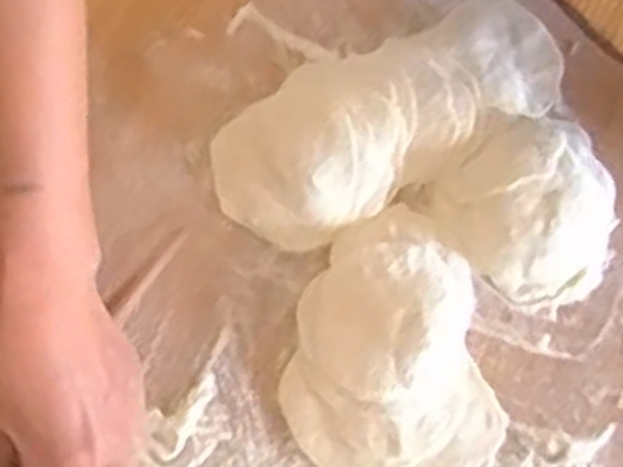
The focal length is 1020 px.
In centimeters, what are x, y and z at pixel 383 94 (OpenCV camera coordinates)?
(4.1, -8.1, 59.7)

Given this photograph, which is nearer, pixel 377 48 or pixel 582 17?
pixel 582 17

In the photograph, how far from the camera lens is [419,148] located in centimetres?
61.1

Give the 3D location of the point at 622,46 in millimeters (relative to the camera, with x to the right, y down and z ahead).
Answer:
(158, -96, 545)

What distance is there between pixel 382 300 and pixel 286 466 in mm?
106

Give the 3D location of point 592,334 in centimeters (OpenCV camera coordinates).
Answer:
(15.9, 5.7, 61.7)

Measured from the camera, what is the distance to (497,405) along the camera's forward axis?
0.599 m

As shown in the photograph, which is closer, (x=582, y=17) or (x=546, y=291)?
(x=582, y=17)

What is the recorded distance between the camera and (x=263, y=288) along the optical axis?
594mm

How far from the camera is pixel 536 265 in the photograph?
1.995 ft

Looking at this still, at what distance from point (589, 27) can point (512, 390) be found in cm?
20.6

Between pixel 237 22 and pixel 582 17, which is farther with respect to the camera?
pixel 237 22

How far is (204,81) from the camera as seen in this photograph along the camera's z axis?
613 mm

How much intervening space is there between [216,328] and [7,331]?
16.0 cm

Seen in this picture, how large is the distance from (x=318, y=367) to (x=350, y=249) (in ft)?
0.238

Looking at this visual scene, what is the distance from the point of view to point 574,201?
604 mm

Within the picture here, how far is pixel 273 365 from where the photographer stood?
0.585 metres

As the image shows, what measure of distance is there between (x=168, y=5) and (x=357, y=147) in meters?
0.148

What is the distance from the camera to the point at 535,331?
61.2 cm

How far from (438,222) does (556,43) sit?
0.467 ft

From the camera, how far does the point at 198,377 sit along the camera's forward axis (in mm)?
577
